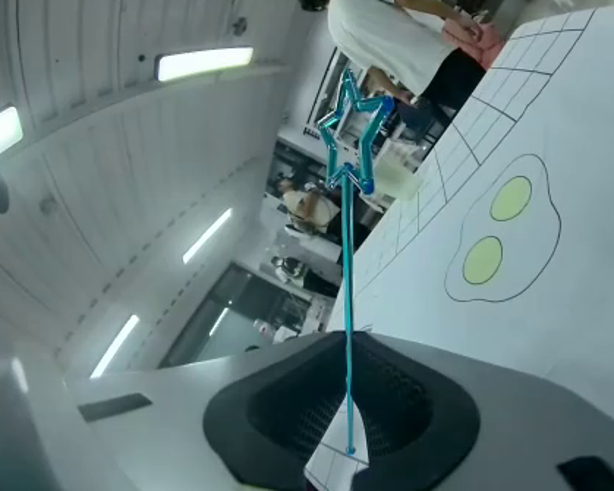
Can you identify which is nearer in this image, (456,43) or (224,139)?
(456,43)

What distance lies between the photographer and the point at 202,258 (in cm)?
469.9

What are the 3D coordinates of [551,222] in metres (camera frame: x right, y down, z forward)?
(0.161, -0.012, 0.092)

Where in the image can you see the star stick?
(346, 286)

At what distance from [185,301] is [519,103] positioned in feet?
17.509

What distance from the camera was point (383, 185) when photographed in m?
0.413

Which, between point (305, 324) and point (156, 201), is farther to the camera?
point (305, 324)

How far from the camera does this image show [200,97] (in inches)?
87.21

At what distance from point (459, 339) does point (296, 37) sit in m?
4.379

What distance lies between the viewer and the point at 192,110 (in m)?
2.250

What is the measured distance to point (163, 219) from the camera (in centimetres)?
286.3

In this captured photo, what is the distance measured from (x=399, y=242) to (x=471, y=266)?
0.734 feet

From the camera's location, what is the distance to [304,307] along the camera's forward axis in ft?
17.437

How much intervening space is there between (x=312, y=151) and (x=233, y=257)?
16.337ft

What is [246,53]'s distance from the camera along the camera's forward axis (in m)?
1.875

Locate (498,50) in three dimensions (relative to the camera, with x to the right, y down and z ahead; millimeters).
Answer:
(1259, -1355, 818)

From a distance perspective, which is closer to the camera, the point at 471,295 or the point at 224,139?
the point at 471,295

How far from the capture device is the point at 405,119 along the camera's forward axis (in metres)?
2.343
